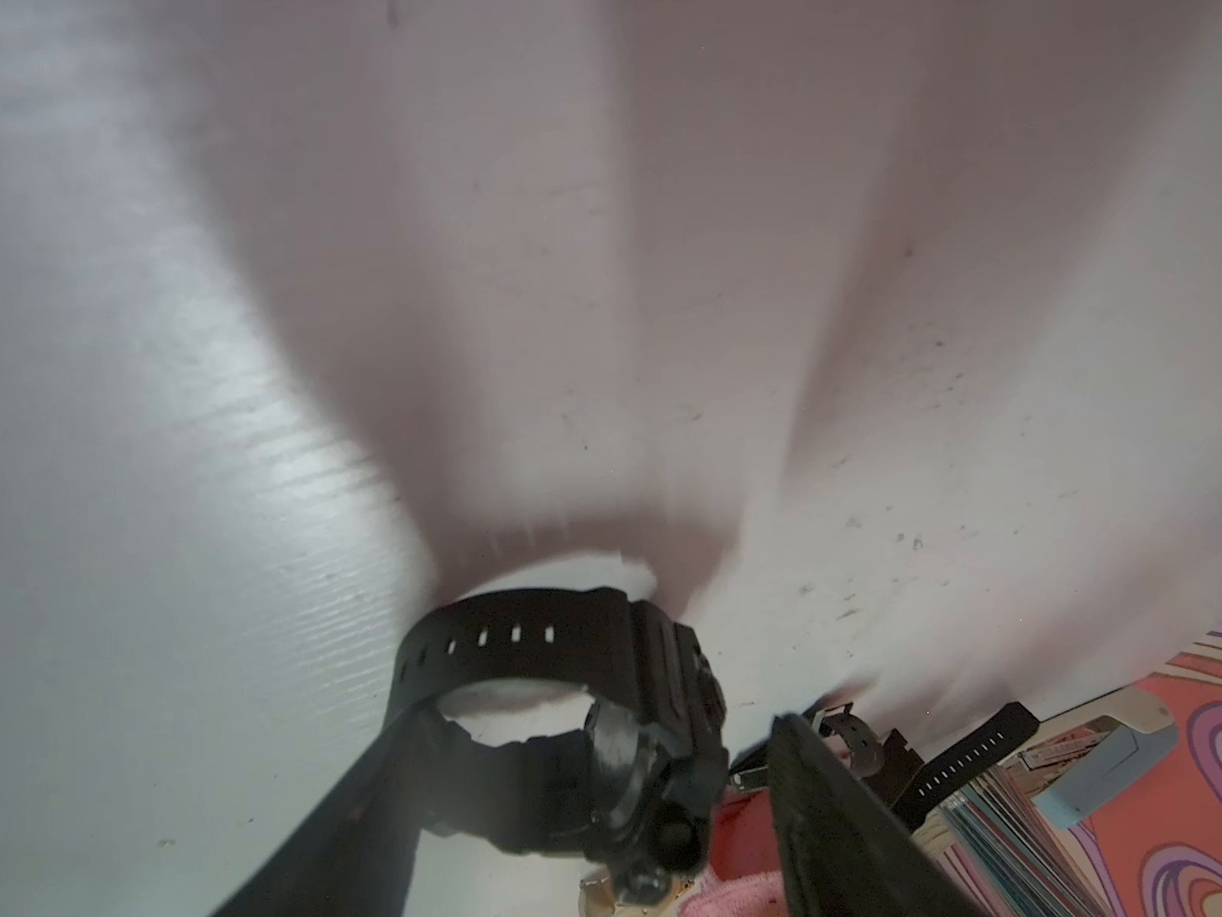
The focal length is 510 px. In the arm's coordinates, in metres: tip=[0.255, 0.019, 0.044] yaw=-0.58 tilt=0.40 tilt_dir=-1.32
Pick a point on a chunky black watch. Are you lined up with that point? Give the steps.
Chunky black watch: at (655, 716)
Spot straight below the gripper: (564, 641)
Offset right in the image: about 0.017 m
Offset up in the image: about -0.015 m
Image right, in the arm's axes = (cos(yaw), sin(yaw)) = (cos(-0.58), sin(-0.58)) = (0.836, -0.548)
Image up, in the arm's axes = (-sin(yaw), cos(yaw)) = (0.548, 0.836)
Move = offset right * image right + offset up * image up = 0.017 * (0.836, -0.548) + (-0.015) * (0.548, 0.836) = (0.006, -0.022) m
New position = tip + move = (0.255, 0.019) + (0.006, -0.022) = (0.261, -0.003) m
Length of the move = sqrt(0.006^2 + (-0.022)^2) = 0.023 m
Lined up (within 0.02 m)? 0.023 >= 0.02, so no
